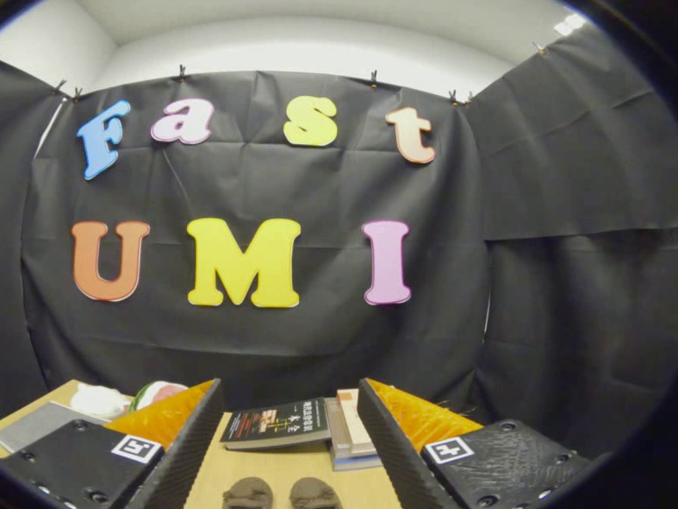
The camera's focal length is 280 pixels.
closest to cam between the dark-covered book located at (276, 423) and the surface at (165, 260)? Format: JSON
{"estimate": "dark-covered book located at (276, 423)"}
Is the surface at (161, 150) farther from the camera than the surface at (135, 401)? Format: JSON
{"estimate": true}
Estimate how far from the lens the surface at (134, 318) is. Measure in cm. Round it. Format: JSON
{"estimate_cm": 69}
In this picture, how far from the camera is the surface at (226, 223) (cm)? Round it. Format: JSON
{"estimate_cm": 80}
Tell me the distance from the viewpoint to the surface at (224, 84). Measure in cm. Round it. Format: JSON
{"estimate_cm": 82}
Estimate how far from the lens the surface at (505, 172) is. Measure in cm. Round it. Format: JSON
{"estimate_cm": 84}
